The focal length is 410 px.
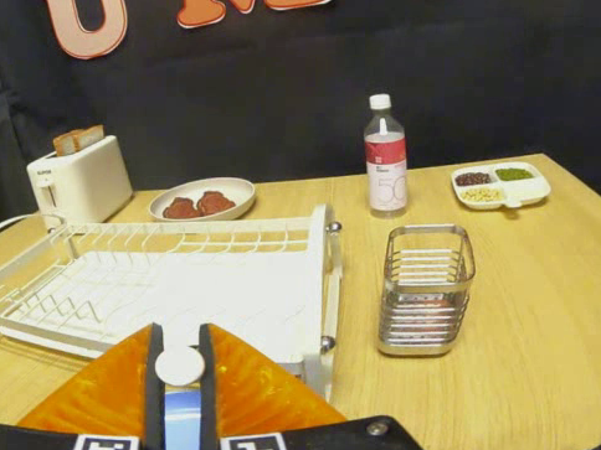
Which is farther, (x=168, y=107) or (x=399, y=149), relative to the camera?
(x=168, y=107)

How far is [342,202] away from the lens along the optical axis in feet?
2.17

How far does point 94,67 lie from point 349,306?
2.818ft

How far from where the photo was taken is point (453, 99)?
2.428 feet

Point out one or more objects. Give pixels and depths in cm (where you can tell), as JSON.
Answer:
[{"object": "divided snack tray", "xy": [498, 185], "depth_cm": 57.8}, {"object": "basket", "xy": [426, 290], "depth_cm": 28.5}, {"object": "table", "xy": [564, 345]}, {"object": "toaster", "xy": [80, 177], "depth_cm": 60.9}, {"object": "spoon", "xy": [180, 443]}, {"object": "bottle", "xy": [385, 158], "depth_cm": 53.8}]

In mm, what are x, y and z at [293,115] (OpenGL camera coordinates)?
(-8, 254, -811)

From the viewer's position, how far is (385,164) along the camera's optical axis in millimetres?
542

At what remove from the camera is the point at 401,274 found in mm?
386

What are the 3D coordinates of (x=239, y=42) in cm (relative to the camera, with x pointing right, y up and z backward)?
(-10.9, 42.5, -74.8)

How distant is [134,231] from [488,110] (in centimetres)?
70.3

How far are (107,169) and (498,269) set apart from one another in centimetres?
67.6

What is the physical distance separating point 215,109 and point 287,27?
25.8 cm

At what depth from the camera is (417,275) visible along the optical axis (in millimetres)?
380

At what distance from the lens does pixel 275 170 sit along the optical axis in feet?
2.88

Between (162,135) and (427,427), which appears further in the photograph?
(162,135)

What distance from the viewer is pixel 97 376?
4.04 inches

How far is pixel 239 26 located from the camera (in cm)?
72.9
